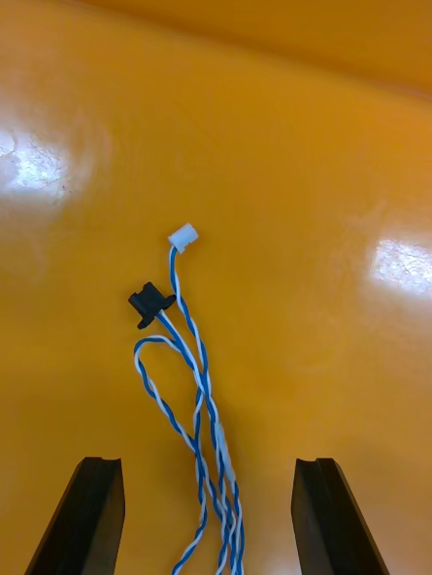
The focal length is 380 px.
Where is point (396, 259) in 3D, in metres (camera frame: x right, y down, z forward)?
(0.058, -0.009, 0.124)

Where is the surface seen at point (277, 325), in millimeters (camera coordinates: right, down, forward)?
(20, 12, 126)

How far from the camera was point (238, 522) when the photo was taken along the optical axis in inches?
5.17

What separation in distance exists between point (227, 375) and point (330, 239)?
55 mm

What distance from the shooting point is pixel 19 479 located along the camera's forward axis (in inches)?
5.17

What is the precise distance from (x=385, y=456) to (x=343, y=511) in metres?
0.056

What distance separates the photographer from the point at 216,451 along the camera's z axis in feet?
0.418

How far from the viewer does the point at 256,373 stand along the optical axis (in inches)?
5.01

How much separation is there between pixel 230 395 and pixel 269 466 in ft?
0.093

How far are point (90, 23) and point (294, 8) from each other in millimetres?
63

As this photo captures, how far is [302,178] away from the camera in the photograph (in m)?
0.122

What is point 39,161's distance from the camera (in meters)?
0.121

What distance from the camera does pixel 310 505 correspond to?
88mm

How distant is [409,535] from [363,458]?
32 mm

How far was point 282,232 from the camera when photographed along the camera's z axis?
4.84 inches

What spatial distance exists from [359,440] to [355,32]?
125mm

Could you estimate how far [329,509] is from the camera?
0.084 m

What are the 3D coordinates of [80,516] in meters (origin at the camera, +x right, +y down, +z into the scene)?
(-0.029, 0.049, 0.081)
